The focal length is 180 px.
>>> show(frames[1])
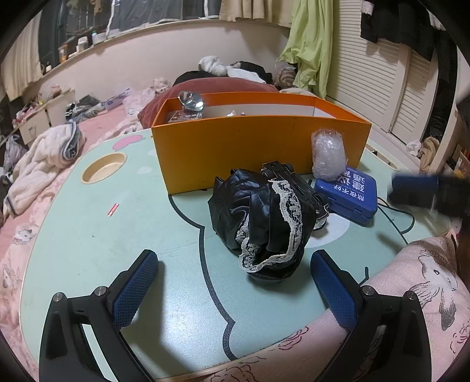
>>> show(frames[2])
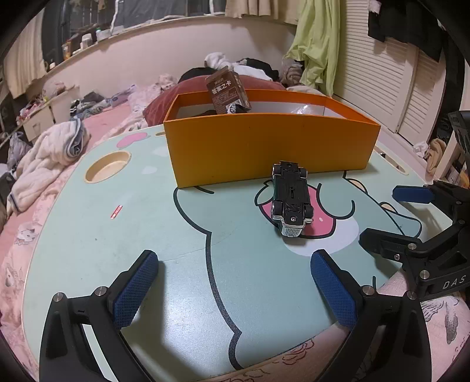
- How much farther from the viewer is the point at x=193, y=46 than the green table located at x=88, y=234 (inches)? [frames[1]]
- ~32.1 inches.
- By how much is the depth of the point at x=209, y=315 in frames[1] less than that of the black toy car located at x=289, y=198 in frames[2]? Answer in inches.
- 1.4 inches.
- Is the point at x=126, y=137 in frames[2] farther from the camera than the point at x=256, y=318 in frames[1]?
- Yes.
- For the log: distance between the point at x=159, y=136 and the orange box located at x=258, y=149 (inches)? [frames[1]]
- ~3.3 inches.
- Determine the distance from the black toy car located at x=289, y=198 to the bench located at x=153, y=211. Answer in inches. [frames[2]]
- ~4.4 inches.
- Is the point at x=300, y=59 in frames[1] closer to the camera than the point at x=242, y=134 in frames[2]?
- No.
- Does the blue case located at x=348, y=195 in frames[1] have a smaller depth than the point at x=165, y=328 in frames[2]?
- No.
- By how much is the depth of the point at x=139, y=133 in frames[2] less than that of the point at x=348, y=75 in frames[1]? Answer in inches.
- 16.0 inches.
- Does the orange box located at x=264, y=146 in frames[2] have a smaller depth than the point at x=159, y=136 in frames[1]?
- No.
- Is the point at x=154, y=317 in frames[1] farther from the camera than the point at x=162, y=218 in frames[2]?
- No.
